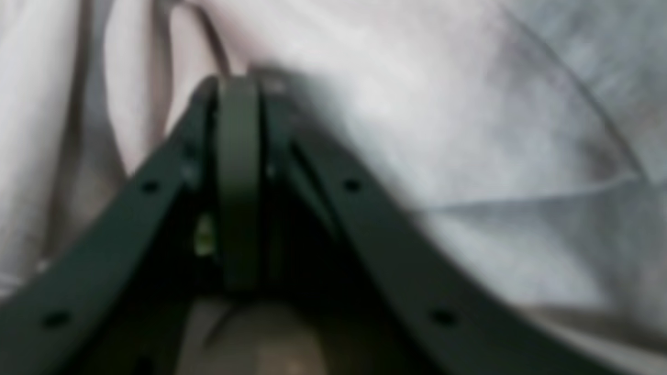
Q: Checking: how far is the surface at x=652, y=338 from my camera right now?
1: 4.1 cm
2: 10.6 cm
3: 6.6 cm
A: 2
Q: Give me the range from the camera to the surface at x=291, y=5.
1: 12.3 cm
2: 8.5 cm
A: 1
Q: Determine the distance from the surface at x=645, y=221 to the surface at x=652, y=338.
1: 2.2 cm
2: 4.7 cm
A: 1
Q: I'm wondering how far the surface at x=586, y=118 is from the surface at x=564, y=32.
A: 1.8 cm
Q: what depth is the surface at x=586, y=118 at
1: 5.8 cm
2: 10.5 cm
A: 2
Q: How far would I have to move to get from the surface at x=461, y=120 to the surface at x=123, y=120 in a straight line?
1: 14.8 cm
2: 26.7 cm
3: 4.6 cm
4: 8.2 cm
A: 4
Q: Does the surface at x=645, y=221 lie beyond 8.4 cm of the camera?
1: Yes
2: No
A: 1
